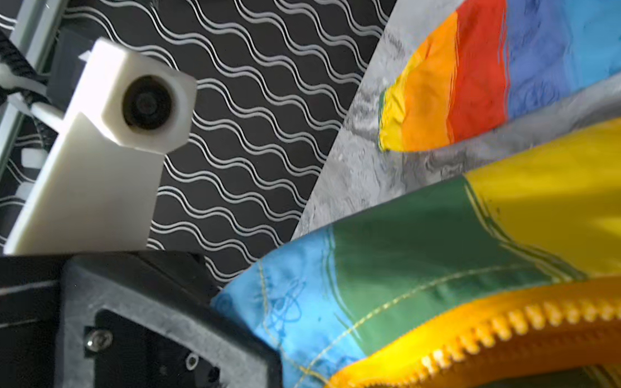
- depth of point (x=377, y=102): 0.514 m.
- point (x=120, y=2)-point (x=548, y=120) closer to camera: Point (x=548, y=120).
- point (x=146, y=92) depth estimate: 0.155 m.
